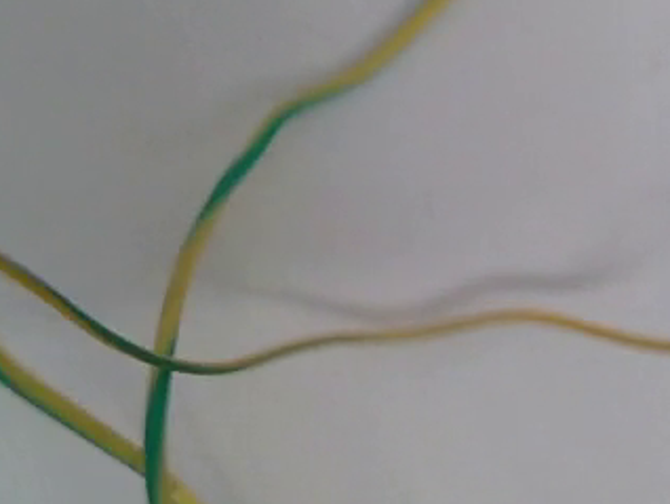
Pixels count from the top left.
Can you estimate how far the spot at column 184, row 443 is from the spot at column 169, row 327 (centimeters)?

Roughly 2.0cm in a straight line.

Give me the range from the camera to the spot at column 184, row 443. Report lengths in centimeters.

Maybe 14.3cm.

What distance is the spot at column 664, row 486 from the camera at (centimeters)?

It's about 14.1cm away.

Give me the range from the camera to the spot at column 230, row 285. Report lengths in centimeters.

Its depth is about 14.5cm.

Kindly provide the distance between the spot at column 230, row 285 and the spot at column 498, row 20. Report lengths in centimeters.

Around 6.6cm, point to point.

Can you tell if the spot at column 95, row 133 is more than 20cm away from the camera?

no

